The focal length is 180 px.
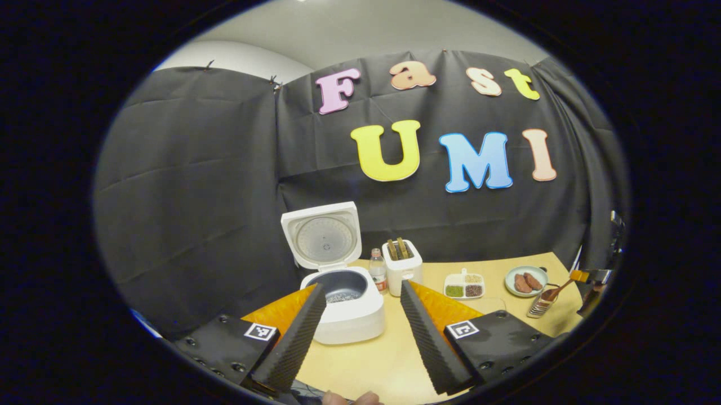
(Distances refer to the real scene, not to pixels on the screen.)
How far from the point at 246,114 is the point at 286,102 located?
1.079 feet

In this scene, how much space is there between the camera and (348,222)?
0.592 metres

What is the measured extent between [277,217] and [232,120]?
0.746 meters

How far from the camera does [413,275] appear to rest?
573mm

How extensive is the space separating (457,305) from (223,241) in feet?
3.090

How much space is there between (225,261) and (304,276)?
59.7 cm

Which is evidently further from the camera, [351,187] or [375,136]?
[351,187]

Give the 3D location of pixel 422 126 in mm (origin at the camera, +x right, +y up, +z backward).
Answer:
(295, 440, -762)

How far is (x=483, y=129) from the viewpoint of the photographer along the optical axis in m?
0.638

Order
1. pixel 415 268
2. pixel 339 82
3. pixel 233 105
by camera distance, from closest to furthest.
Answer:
pixel 415 268 < pixel 233 105 < pixel 339 82

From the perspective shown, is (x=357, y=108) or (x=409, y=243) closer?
(x=409, y=243)

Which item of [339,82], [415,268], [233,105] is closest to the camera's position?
[415,268]

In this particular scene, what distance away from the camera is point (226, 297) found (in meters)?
0.587

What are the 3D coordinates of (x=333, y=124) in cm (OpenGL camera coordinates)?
(-15.8, 53.1, -92.4)

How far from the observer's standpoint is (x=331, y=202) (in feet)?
3.317

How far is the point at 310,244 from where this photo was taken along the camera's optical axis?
0.600m

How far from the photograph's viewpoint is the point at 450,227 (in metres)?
0.838

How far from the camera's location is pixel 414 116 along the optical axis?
0.763m

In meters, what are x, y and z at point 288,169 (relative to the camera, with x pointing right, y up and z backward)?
(-0.460, 0.269, -1.053)

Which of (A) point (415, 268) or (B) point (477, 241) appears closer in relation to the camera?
(A) point (415, 268)

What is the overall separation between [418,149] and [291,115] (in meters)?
0.863

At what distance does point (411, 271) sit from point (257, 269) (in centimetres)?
79.2

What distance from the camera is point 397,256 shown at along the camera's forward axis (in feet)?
2.218
